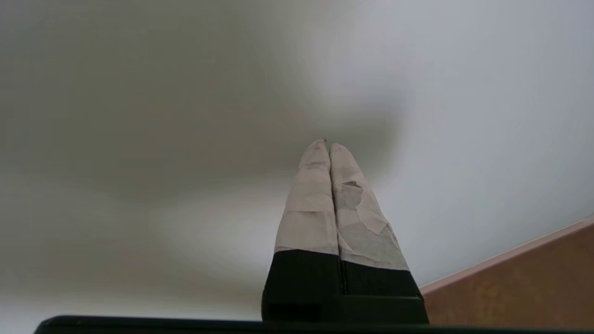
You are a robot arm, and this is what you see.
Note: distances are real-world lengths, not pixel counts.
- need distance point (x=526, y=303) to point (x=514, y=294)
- Around 0.027 m
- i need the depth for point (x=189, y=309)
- Around 0.373 m
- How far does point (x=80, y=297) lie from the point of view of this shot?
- Around 0.285 m
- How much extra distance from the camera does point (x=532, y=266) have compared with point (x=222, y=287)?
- Around 0.383 m
